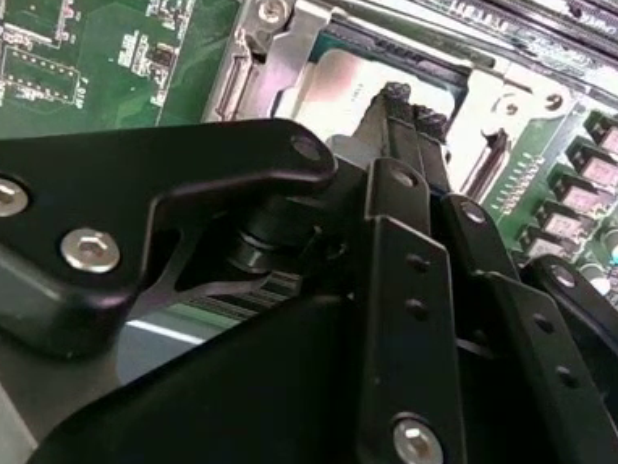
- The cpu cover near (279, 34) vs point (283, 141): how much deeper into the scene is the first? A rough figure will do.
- 5 centimeters
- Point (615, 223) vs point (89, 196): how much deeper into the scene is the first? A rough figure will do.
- 12 centimeters
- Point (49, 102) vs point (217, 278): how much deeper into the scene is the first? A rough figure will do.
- 8 centimeters
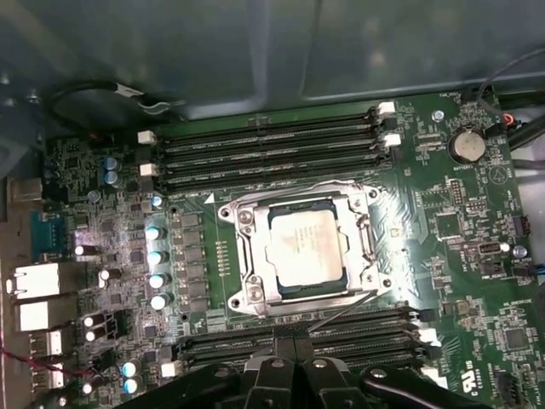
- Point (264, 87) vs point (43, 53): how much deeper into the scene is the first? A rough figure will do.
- 6 centimeters
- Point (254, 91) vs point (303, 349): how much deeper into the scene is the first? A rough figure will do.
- 7 centimeters
